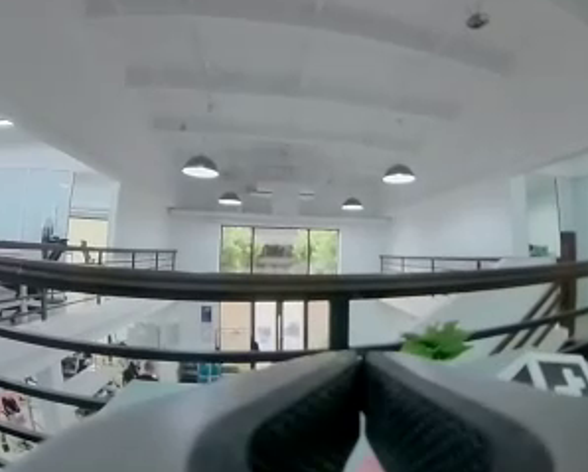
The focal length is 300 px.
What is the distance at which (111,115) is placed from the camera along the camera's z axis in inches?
195.70

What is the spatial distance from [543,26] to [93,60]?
6.246m

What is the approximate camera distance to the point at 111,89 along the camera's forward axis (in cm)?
447.7

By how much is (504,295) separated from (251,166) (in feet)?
18.790

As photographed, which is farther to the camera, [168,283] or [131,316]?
[131,316]

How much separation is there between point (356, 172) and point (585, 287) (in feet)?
17.781

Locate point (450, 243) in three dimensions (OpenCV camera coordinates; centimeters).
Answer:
(294.3, 19.4, 513.1)

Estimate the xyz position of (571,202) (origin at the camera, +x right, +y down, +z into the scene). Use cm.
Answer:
(494.0, -51.2, 391.9)

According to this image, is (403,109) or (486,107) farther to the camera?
(403,109)

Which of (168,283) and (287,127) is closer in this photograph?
(168,283)

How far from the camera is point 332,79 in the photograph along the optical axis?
449.3 centimetres

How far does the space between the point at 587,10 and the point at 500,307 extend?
11.963ft

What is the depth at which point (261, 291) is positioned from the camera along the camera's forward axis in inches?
34.10

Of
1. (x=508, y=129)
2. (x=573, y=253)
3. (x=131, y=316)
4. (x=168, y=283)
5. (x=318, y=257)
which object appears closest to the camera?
(x=168, y=283)

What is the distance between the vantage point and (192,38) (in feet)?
11.792

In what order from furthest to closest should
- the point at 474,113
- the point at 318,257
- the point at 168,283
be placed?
the point at 318,257 > the point at 474,113 > the point at 168,283

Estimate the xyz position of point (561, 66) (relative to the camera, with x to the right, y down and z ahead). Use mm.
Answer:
(3399, -2204, 2517)

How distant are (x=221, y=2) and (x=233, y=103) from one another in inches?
84.69

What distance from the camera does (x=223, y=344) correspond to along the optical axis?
25.810ft

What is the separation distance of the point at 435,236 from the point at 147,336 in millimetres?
7282

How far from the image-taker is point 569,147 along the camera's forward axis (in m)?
2.673

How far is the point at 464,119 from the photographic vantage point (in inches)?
183.87

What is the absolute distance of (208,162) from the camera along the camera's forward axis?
14.558 feet
